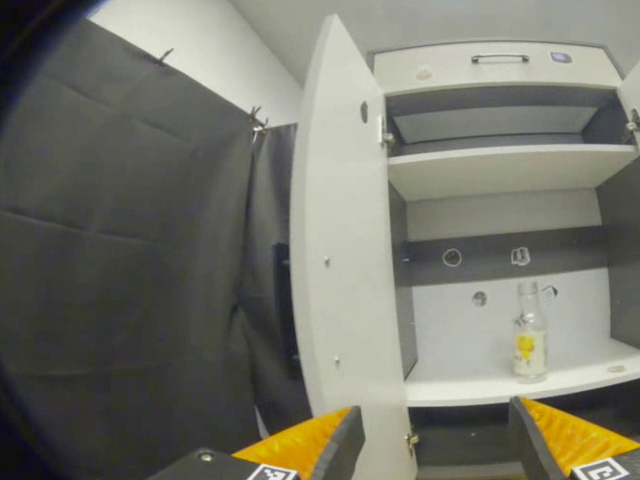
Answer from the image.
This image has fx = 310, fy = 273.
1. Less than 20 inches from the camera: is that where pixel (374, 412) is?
yes
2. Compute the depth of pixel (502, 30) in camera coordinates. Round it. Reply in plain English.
Measured from the camera, pixel (502, 30) is 55 inches away.
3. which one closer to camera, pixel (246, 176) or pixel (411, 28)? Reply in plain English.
Comparing pixel (246, 176) and pixel (411, 28), the smaller distance from the camera belongs to pixel (246, 176).
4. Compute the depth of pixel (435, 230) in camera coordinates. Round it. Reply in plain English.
The z-distance from the camera to pixel (435, 230) is 28 inches.
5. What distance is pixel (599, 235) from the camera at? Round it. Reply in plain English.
Measured from the camera, pixel (599, 235) is 20 inches away.
